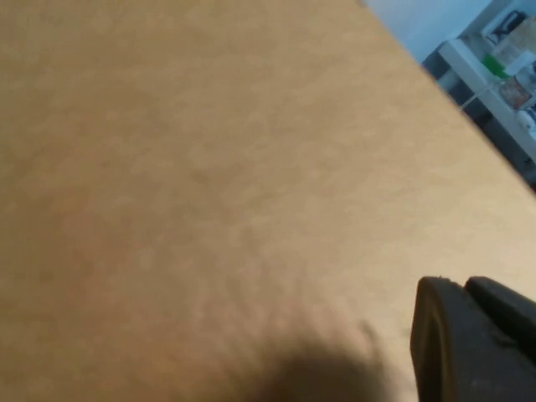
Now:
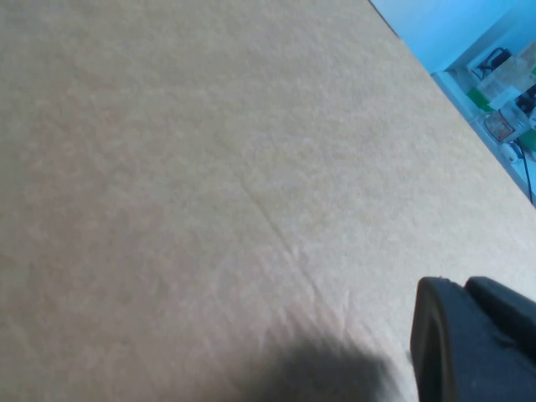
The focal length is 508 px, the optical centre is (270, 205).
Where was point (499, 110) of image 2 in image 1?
[514, 77]
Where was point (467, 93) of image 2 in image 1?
[482, 60]
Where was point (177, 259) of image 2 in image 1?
[102, 238]
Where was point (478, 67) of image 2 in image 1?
[493, 32]
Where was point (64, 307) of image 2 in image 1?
out of view
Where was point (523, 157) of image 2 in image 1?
out of view
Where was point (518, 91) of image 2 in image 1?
[534, 55]
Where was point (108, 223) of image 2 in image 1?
[27, 207]
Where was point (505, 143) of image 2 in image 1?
[522, 110]
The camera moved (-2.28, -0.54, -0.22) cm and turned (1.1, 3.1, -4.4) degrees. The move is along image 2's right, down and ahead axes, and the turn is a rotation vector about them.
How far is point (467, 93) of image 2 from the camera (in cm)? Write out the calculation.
Same point in image 1: (482, 60)
Lens distortion: small
Without the rotation = (482, 60) rotated by (-1.1, -3.1, 4.4) degrees = (459, 89)
Parallax in x = 459 - 467 = -8 px, too small to triangulate
Depth: about 121.2 cm
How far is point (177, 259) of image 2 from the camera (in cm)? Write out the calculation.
Same point in image 1: (102, 238)
Lens distortion: small
Without the rotation = (102, 238) rotated by (-1.1, -3.1, 4.4) degrees = (68, 234)
Parallax in x = 68 - 177 = -109 px
Pixels from centre = 68 - 270 = -202 px
Depth = (focal length * move right - pixels from centre * move ahead) / parallax = (508 * (-2.28) - (-202) * (-0.22)) / (-109) = (-1158.24 - 44.44) / (-109) = -1202.68 / (-109) = 11.0 cm
